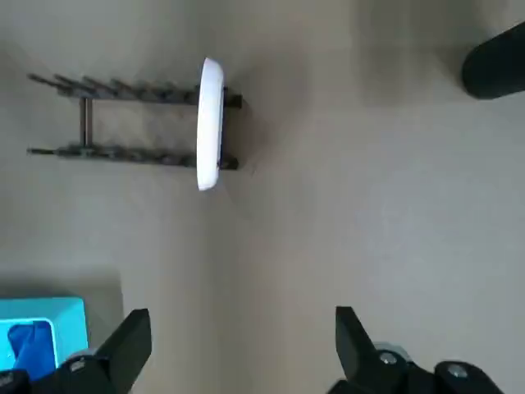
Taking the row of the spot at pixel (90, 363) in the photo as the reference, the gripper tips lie above it.
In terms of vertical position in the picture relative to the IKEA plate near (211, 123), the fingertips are further down.
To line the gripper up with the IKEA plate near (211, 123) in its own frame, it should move 0.054 m left and 0.117 m up.
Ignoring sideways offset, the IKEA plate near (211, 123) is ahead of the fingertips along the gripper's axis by 0.233 m.
